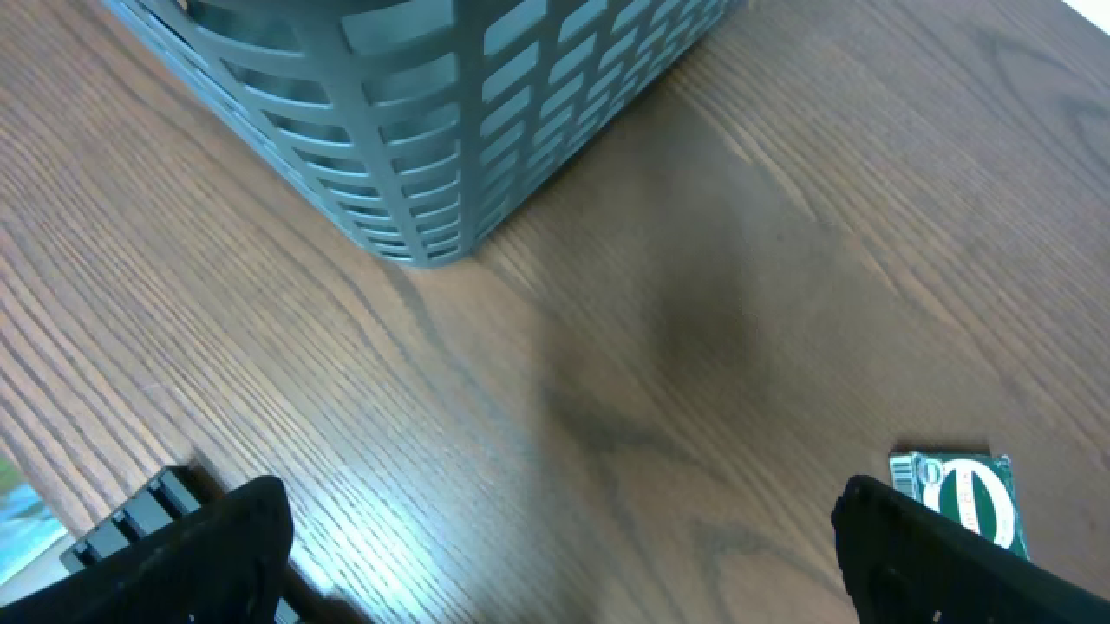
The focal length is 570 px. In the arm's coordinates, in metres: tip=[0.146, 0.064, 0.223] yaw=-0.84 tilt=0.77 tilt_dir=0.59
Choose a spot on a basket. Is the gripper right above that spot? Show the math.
Basket: pixel (413, 104)
Where the gripper would land: (501, 497)
Error right in the picture ≈ -0.037 m
Error up in the picture ≈ 0.108 m
Picture right, in the arm's axes = (cos(yaw), sin(yaw)) = (cos(-0.84), sin(-0.84)) = (0.667, -0.745)
Picture up, in the arm's axes = (-sin(yaw), cos(yaw)) = (0.745, 0.667)
Move = error right × picture right + error up × picture up = -0.037 × (0.667, -0.745) + 0.108 × (0.745, 0.667) = (0.056, 0.100) m
Goal = tip + move = (0.146, 0.064) + (0.056, 0.100) = (0.202, 0.164) m
Length of the move = √(0.056² + 0.100²) = 0.115 m
Lined up (within 0.02 m)? 0.115 ≥ 0.02, so no
